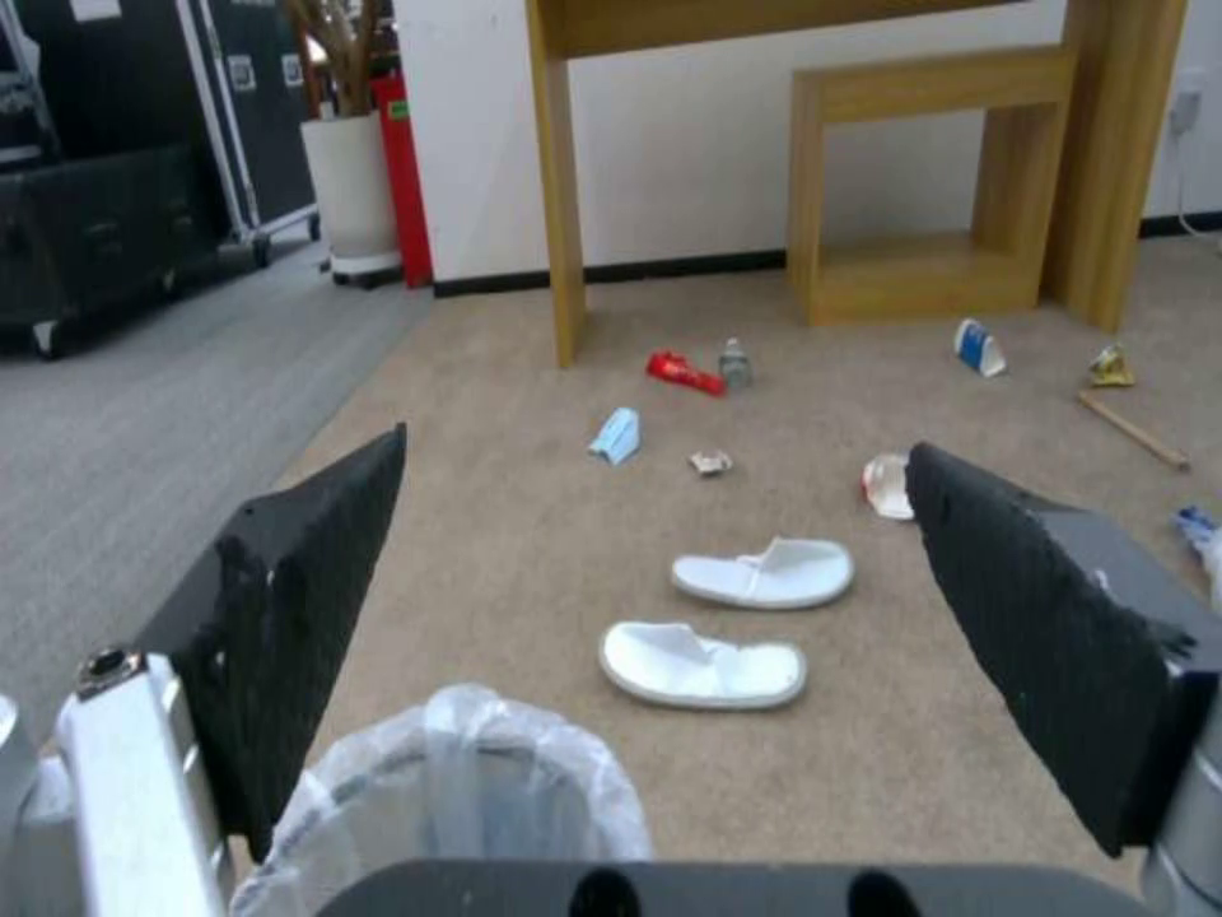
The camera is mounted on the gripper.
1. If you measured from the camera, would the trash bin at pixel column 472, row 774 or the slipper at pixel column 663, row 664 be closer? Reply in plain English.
Between the trash bin at pixel column 472, row 774 and the slipper at pixel column 663, row 664, the one closer to the camera is the trash bin.
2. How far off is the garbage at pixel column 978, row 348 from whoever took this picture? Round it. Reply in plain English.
The range from the camera to the garbage at pixel column 978, row 348 is 1.34 m.
